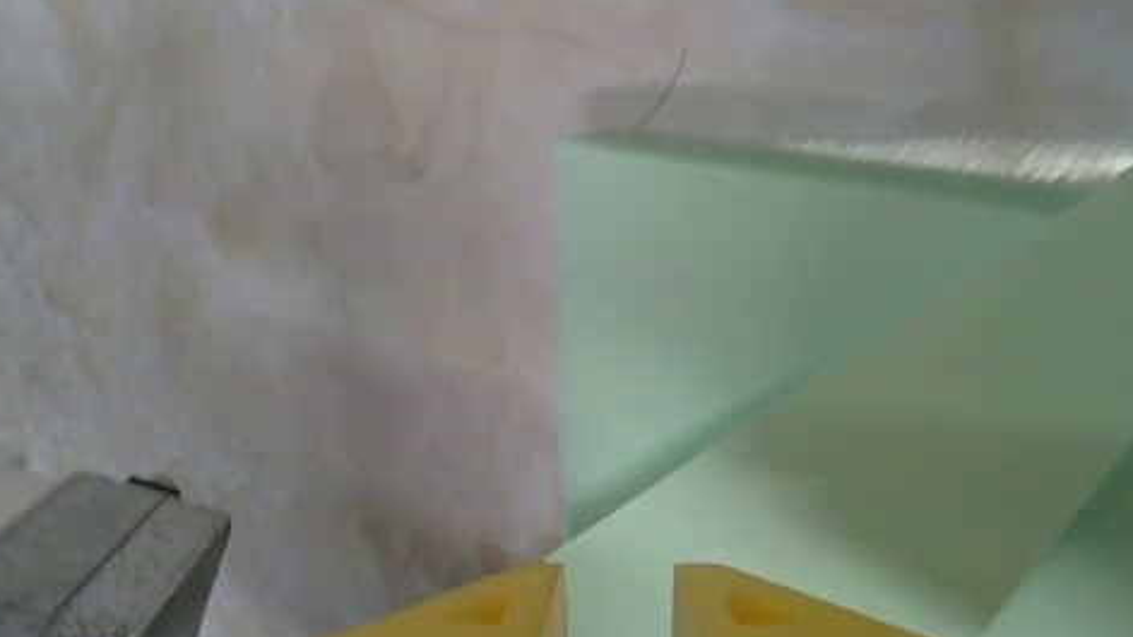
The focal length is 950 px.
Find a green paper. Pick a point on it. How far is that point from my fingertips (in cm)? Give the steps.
Where the fingertips would meet: pixel (622, 607), depth ≈ 9.3 cm
Green paper: pixel (1126, 306), depth ≈ 8.8 cm
Forward = object depth - fingertip depth = 8.8 - 9.3 = -0.5 cm
Right of the fingertips ≈ 4.7 cm
Down from the fingertips ≈ -3.0 cm
Total distance = √(forward² + right² + down²) = √((-0.5)² + 4.7² + (-3.0)²) = 5.6 cm
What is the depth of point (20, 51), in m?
0.284
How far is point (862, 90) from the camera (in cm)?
10.6
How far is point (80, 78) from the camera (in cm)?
25.6
